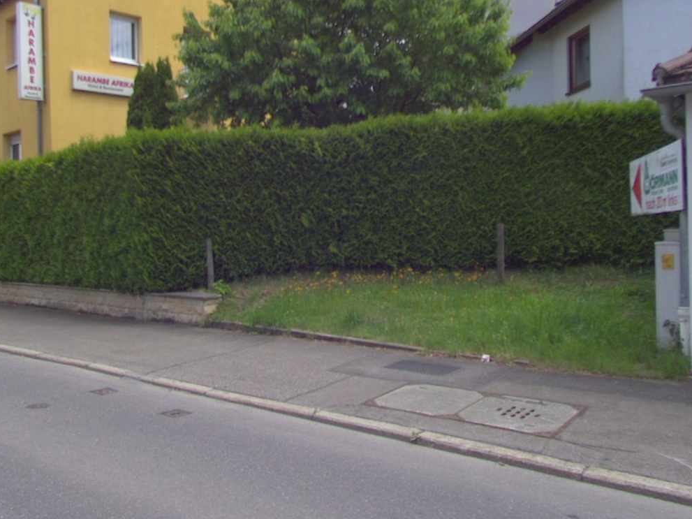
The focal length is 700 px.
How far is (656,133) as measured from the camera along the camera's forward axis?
10.8 meters

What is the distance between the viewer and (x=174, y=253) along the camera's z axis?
35.0 feet

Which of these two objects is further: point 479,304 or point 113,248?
point 113,248

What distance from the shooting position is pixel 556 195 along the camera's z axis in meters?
10.9

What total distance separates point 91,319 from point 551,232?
770 centimetres

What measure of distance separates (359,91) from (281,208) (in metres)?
2.96

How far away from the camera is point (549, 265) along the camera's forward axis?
11.2 meters

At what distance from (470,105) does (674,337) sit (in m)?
5.98

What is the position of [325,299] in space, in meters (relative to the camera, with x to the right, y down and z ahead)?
(-0.31, 0.56, 10.18)

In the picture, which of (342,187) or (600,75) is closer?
(342,187)

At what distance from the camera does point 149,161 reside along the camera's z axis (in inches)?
413

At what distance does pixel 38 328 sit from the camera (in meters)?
10.7

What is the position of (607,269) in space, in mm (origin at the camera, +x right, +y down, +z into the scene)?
(3940, 138, 11159)

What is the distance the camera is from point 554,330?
25.7 feet

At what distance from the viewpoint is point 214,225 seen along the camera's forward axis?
1069 cm

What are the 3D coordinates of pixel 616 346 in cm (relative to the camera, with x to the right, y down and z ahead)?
(273, 85, 754)

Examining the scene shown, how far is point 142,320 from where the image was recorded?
36.4 ft

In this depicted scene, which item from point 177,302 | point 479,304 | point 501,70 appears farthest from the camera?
point 501,70

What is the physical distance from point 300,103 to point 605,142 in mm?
4732

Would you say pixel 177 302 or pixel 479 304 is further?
pixel 177 302

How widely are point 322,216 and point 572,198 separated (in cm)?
376

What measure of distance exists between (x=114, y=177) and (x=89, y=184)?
763 millimetres

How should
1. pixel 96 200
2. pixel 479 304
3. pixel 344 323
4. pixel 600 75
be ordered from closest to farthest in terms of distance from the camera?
pixel 344 323 → pixel 479 304 → pixel 96 200 → pixel 600 75
